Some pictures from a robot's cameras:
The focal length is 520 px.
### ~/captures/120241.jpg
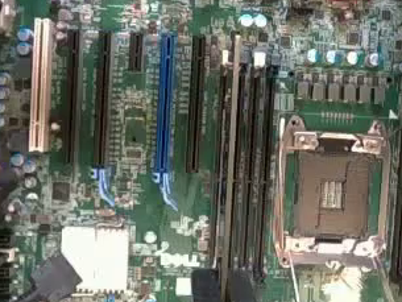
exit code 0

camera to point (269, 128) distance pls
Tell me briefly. It's roughly 0.346 metres from the lens.
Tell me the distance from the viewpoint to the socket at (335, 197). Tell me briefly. It's 0.353 metres away.
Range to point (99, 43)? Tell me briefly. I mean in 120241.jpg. Depth: 0.328 metres.
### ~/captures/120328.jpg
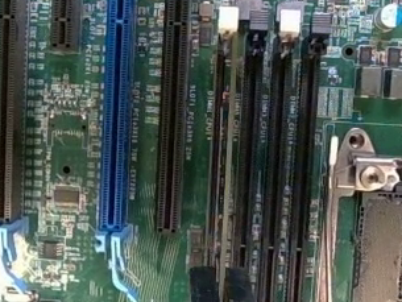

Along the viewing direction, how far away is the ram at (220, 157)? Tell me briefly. I'd estimate 0.191 metres.
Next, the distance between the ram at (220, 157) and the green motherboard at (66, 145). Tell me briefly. Around 0.058 metres, point to point.
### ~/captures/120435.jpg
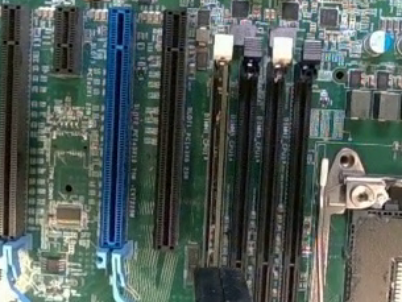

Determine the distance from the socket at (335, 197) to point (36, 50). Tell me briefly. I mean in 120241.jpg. It comes to 0.218 metres.
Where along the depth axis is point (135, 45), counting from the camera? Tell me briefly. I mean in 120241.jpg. Somewhere near 0.331 metres.
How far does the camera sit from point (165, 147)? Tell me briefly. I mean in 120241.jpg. About 0.336 metres.
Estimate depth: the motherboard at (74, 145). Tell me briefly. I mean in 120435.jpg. Maybe 0.200 metres.
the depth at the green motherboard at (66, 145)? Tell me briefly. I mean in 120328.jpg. Close to 0.193 metres.
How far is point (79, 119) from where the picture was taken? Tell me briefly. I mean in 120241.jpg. That's 0.337 metres.
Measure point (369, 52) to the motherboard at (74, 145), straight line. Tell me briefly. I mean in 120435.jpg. The distance is about 0.117 metres.
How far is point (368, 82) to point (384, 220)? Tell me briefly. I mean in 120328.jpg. I get 0.051 metres.
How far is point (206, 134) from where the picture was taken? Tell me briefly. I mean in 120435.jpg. Estimated at 0.199 metres.
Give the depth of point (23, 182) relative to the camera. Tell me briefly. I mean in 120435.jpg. Approximately 0.198 metres.
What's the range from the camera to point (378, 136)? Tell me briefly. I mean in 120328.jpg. 0.192 metres, roughly.
